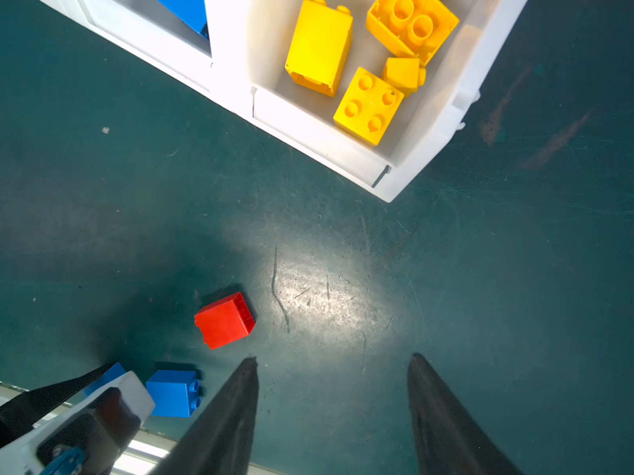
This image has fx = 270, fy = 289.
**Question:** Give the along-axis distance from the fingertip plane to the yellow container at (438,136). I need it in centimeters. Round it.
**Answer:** 7 cm

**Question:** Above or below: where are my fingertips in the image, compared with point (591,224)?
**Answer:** below

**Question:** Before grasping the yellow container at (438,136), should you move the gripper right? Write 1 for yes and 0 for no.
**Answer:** 1

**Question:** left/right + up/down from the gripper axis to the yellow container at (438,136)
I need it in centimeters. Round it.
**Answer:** 5 cm to the right and 7 cm up

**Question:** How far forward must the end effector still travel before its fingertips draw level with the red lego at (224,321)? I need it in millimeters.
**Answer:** 105 mm

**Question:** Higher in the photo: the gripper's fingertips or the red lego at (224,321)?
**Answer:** the red lego at (224,321)

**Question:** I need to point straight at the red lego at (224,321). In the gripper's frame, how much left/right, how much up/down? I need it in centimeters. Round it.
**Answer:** 8 cm to the left and 8 cm down

